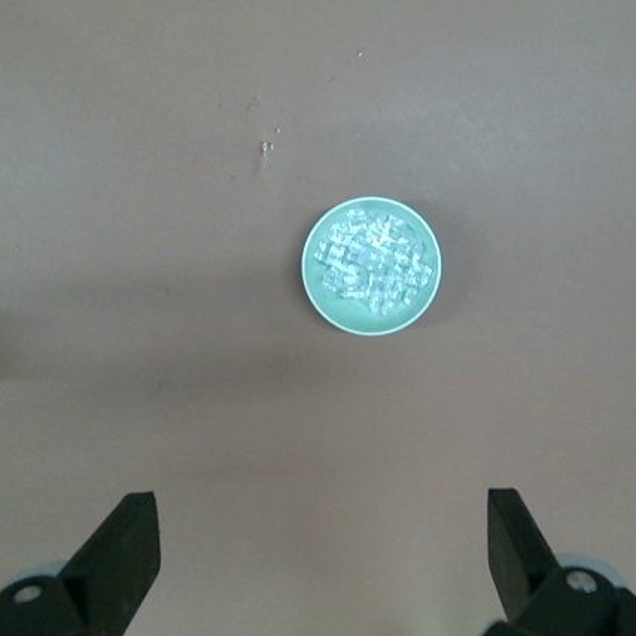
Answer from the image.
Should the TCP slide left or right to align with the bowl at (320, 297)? My answer: left.
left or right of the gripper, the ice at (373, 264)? Right, I think.
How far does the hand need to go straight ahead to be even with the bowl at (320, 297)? Approx. 42.2 centimetres.
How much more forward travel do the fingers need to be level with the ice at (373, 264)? 42.9 centimetres along the approach axis.
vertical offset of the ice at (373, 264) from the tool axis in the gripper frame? Move 3.8 centimetres up.
